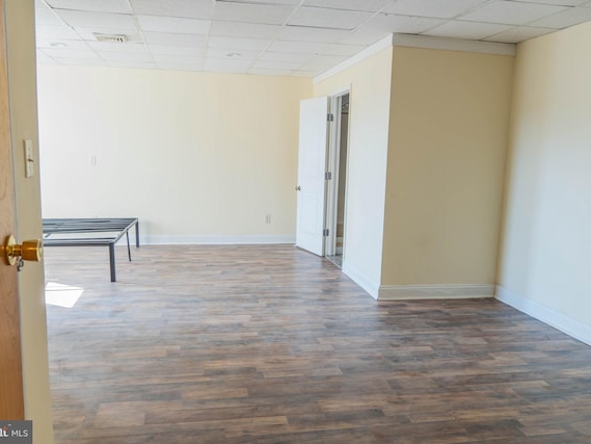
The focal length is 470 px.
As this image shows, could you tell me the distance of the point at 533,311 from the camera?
12.3 feet

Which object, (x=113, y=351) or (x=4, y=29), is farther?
(x=113, y=351)

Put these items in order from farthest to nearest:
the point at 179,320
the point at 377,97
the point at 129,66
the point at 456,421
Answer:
the point at 129,66, the point at 377,97, the point at 179,320, the point at 456,421

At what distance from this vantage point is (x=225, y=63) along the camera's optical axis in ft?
17.5

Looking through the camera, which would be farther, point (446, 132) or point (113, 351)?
point (446, 132)

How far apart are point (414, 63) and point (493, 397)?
2642mm

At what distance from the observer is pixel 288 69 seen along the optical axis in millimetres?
5601

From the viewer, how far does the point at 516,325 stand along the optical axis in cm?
351

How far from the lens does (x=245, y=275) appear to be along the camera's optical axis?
4.76 metres

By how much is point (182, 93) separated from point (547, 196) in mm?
4402

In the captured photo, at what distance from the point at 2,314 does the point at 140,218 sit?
529cm

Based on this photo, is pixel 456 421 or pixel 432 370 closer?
pixel 456 421

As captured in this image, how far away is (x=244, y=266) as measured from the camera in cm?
511

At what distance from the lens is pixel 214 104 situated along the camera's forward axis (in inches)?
240

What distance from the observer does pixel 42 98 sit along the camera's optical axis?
566cm

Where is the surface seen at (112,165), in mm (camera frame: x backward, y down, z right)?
(-5948, -719, -2343)

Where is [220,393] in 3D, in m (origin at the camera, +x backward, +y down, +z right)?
(-2.40, 0.89, -0.39)

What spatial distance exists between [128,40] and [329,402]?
3.60 metres

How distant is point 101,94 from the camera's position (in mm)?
5803

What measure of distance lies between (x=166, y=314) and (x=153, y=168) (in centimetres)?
299

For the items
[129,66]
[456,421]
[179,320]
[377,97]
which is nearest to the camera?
[456,421]

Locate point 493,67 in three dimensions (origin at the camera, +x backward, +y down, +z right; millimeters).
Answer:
(-3976, -1320, 1691)

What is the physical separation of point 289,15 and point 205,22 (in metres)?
0.69
